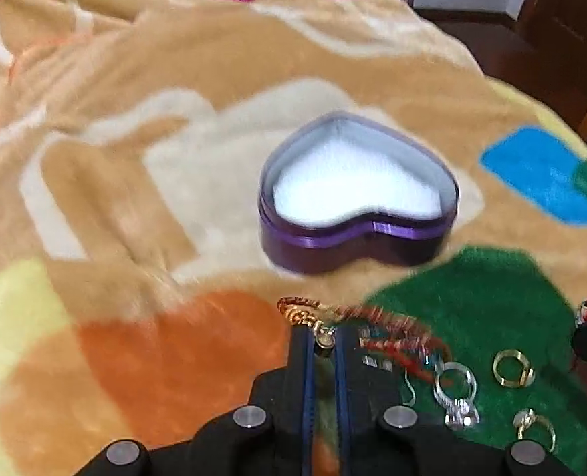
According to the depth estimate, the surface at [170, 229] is 0.217 metres from the camera.
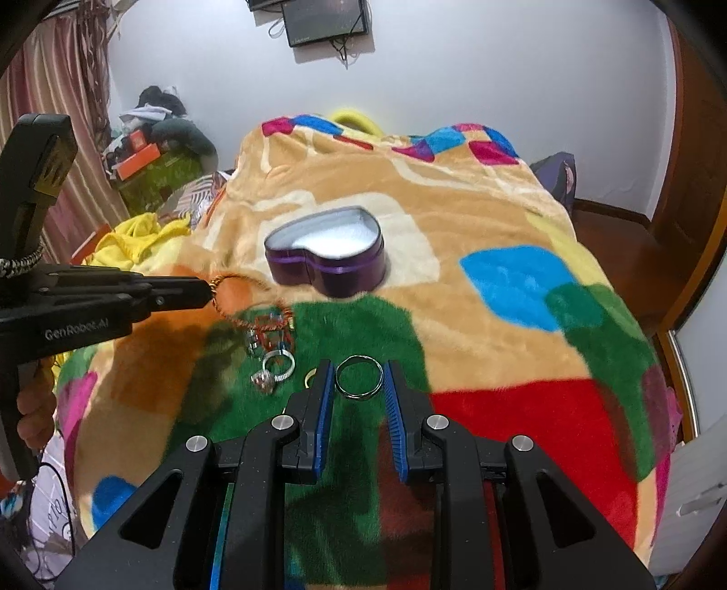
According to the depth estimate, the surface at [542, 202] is 0.426 metres from the camera.
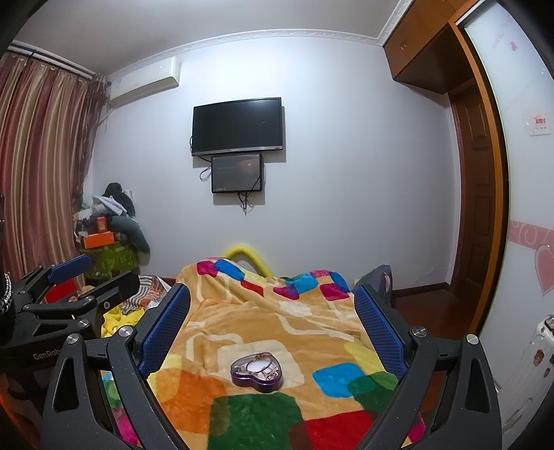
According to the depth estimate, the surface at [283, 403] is 0.277 metres from the camera.
